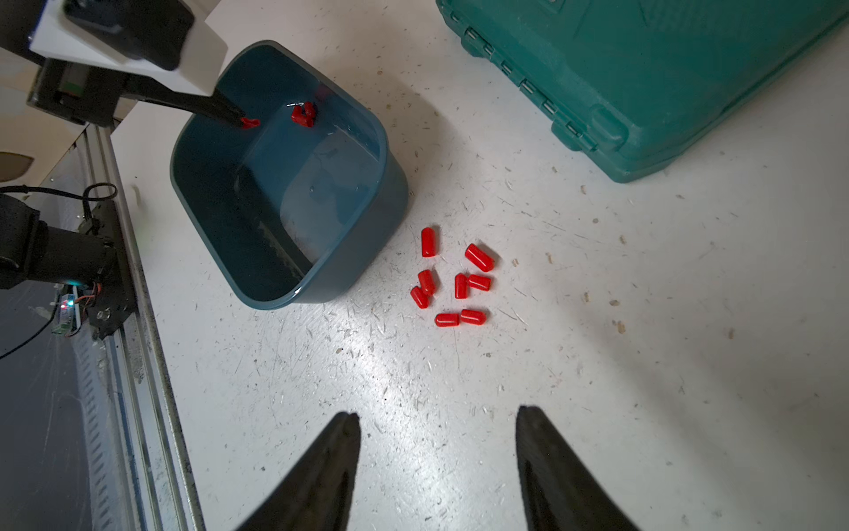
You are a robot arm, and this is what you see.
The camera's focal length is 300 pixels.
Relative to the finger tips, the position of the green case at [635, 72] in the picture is higher.
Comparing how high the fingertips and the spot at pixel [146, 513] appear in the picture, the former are higher.
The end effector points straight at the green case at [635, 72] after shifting 11.6 centimeters right and 10.2 centimeters up.
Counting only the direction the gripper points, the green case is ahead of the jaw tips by 13.6 centimeters.
